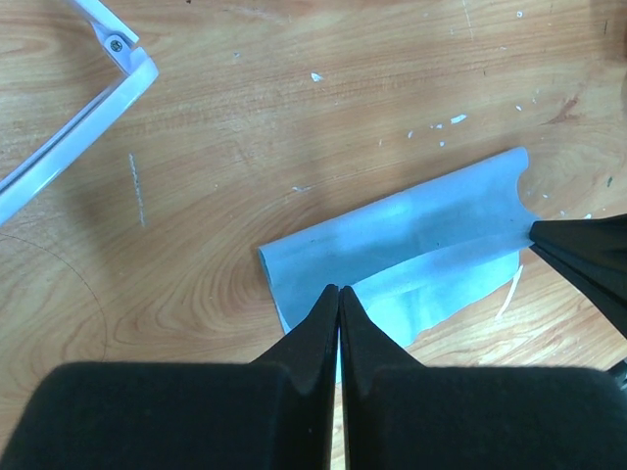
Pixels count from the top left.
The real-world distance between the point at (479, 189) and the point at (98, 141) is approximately 15.5 centimetres.
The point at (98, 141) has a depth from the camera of 12.7 centimetres.
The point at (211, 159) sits 14.2 centimetres from the camera.
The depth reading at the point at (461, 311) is 21.6 centimetres.
